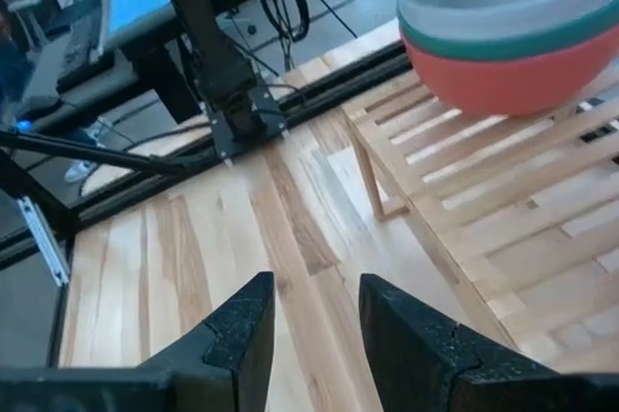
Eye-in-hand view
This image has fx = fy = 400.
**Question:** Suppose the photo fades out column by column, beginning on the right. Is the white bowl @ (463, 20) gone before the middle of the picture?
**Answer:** yes

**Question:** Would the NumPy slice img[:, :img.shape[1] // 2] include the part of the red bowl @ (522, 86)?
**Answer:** no

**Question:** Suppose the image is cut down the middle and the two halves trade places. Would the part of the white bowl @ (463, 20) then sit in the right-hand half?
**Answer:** no

